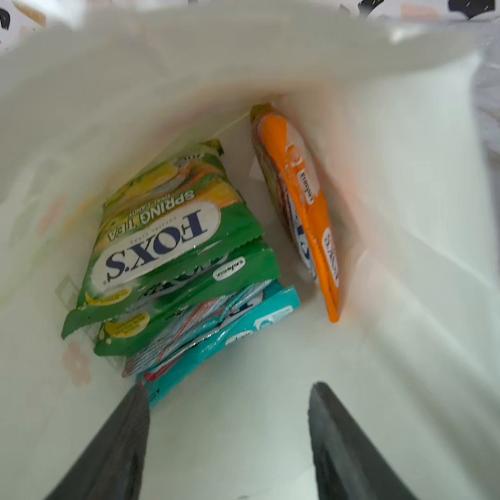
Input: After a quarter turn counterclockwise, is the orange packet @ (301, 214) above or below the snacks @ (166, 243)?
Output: Above
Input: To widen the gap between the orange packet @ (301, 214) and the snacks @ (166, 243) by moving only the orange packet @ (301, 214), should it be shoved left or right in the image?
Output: Right
